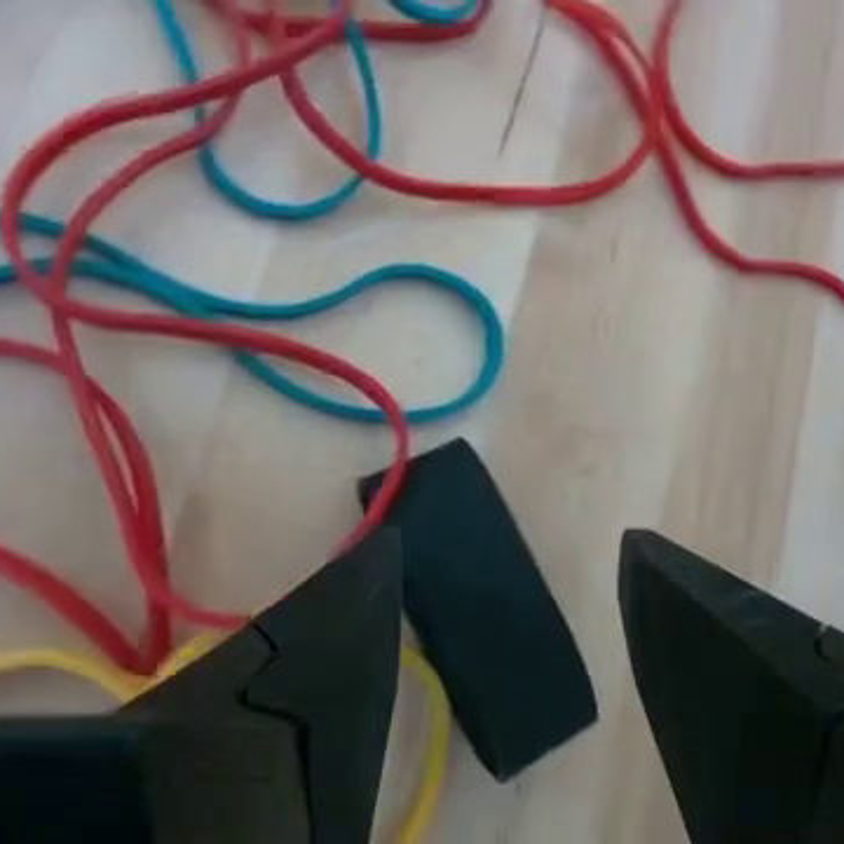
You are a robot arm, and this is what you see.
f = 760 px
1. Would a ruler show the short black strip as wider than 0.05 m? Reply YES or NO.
NO
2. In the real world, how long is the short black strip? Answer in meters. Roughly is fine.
0.05 m
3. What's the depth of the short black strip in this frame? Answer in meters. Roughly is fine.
0.12 m
